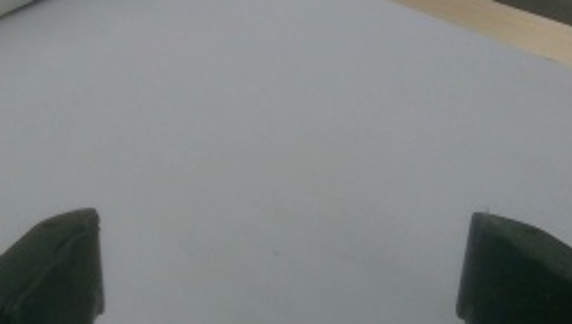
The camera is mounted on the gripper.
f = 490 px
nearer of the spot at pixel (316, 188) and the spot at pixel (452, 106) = spot at pixel (316, 188)
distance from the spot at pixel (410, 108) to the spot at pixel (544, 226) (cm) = 10
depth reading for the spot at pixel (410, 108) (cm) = 30
